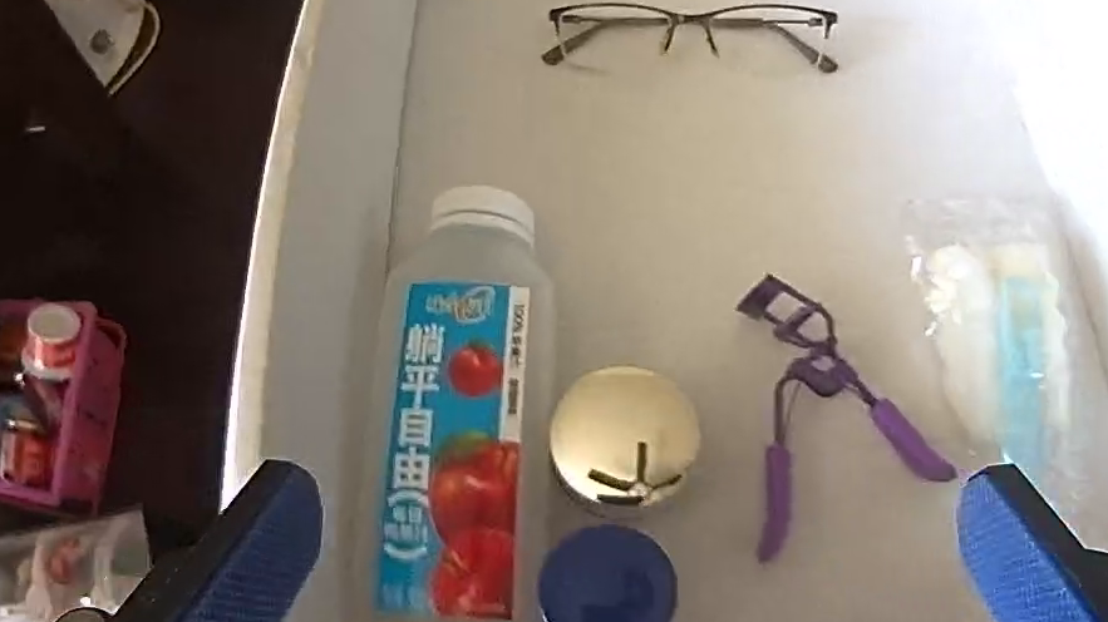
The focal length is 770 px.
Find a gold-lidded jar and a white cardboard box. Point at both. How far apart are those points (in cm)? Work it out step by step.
Gold-lidded jar: pixel (626, 438), depth ~ 23.5 cm
White cardboard box: pixel (308, 156), depth ~ 21.5 cm
Gap across the image ~ 12.9 cm
Depth gap = 23.5 - 21.5 = 2.0 cm
Total distance = sqrt(gap across the image**2 + depth gap**2) = sqrt(12.9**2 + 2.0**2) = 13.1 cm
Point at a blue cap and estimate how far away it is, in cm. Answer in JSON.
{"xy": [606, 591], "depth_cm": 16.5}
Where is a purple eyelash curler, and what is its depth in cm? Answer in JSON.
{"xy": [817, 376], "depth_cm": 28.4}
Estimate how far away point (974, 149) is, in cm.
33.9
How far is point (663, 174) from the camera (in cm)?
32.9
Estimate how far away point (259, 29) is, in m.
0.935
